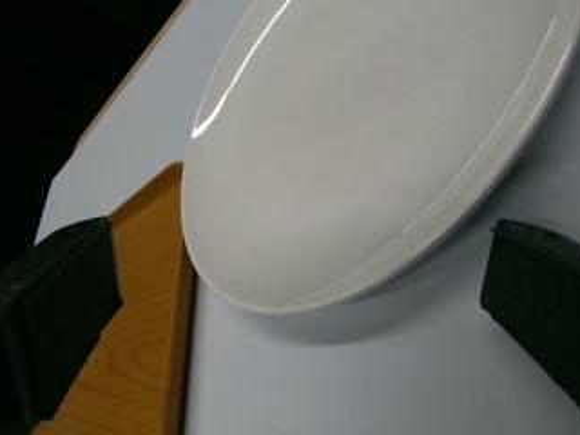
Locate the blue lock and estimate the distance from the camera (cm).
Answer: I'd need a view that shows the blue lock, and this one doesn't.
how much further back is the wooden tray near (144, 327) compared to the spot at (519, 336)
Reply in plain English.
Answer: I'd say 16.6 cm.
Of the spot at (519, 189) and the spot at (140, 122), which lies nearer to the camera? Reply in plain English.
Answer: The spot at (519, 189) is closer.
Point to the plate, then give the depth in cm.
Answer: (370, 136), 15.2 cm
